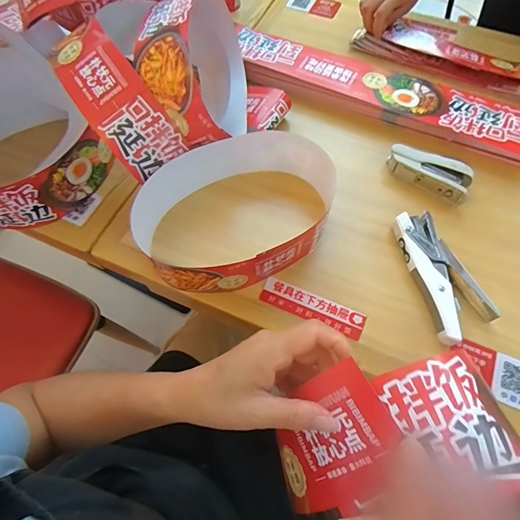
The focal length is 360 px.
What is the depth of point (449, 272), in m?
0.435
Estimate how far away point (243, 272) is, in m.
0.424
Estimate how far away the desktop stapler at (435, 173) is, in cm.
51.0
